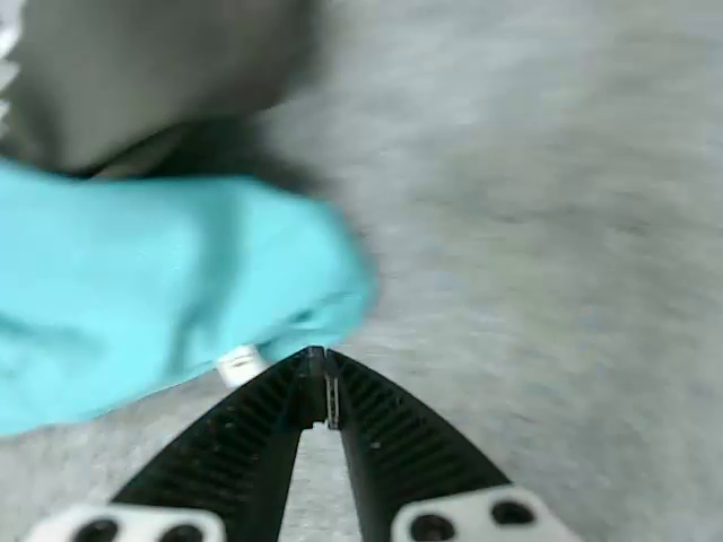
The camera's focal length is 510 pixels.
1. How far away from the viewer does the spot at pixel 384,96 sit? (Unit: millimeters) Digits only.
197
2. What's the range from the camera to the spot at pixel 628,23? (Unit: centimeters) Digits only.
19.3
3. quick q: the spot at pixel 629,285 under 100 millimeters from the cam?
no
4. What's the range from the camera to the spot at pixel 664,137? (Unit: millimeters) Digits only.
202
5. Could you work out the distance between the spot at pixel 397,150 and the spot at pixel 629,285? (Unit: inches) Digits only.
4.4
